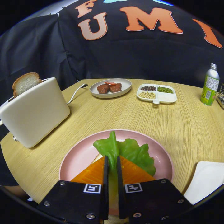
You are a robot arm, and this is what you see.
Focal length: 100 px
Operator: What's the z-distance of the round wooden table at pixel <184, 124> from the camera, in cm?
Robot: It's roughly 23.6 centimeters from the lens.
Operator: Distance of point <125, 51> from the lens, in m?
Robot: Close to 0.601 meters.
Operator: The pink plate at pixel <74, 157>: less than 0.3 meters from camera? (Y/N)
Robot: Y
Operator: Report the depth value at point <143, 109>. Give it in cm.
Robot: That's 32.6 centimeters.
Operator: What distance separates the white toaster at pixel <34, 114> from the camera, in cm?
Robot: About 22.3 centimeters from the camera.
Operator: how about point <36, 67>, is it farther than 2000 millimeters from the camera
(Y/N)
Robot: N
